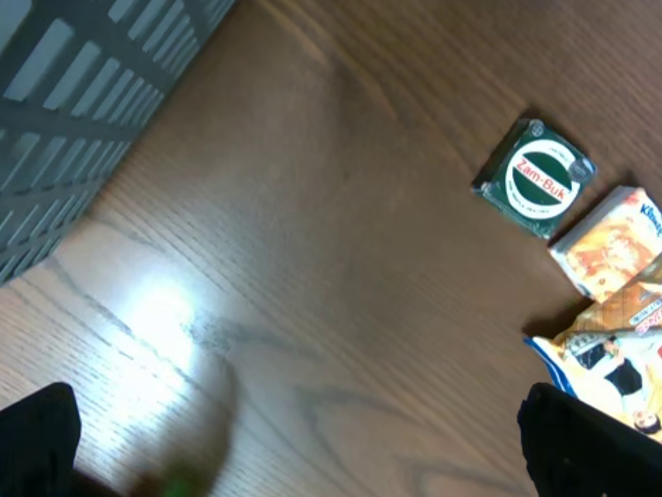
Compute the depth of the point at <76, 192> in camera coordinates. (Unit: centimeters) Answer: 24.9 centimeters.
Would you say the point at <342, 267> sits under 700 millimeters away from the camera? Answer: Yes.
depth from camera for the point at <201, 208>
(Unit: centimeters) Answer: 33.7 centimeters.
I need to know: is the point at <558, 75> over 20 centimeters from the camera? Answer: Yes.
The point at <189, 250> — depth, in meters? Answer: 0.340 meters.
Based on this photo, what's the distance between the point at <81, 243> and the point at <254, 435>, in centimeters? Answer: 20.3 centimeters.
